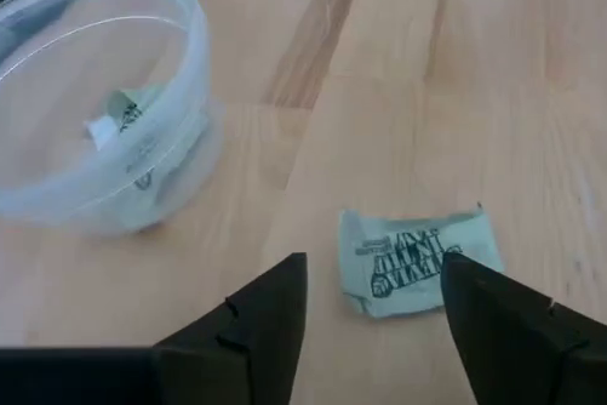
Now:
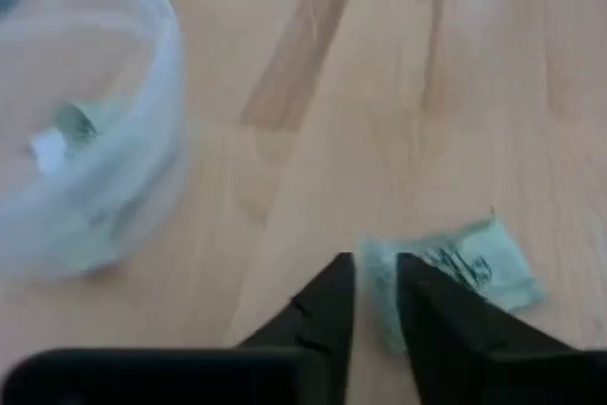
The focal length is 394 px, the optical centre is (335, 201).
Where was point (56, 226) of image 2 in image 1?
[114, 184]
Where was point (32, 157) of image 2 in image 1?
[88, 137]
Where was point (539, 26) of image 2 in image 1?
[542, 0]
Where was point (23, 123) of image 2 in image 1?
[80, 110]
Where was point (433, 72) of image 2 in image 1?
[437, 49]
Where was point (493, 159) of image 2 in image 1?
[489, 127]
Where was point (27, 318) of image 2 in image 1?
[92, 267]
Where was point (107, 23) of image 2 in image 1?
[146, 20]
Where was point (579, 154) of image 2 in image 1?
[571, 120]
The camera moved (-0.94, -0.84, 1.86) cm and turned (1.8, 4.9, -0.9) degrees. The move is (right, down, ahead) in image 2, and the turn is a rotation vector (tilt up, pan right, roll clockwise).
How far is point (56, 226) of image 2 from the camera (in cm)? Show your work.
Same point in image 1: (114, 184)
Lens distortion: small
Without the rotation = (114, 184) rotated by (-1.8, -4.9, 0.9) degrees = (68, 192)
Shift in y = 192 − 226 = -34 px
Pixels from centre = 192 − 201 = -9 px
Depth = (focal length × move down − pixels from centre × move ahead) ÷ shift = (394 × (-0.84) − (-9) × 1.86) ÷ (-34) = (-330.96 − (-16.74)) ÷ (-34) = -314.22 ÷ (-34) = 9.2 cm
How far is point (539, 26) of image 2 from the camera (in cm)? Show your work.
Same point in image 1: (542, 0)
Lens distortion: small
Without the rotation = (542, 0) rotated by (-1.8, -4.9, 0.9) degrees = (501, 26)
Shift in x = 501 − 539 = -38 px
Pixels from centre = 501 − 335 = 166 px
Depth = (focal length × move right − pixels from centre × move ahead) ÷ shift = (394 × (-0.94) − 166 × 1.86) ÷ (-38) = (-370.36 − 308.76) ÷ (-38) = -679.12 ÷ (-38) = 17.9 cm
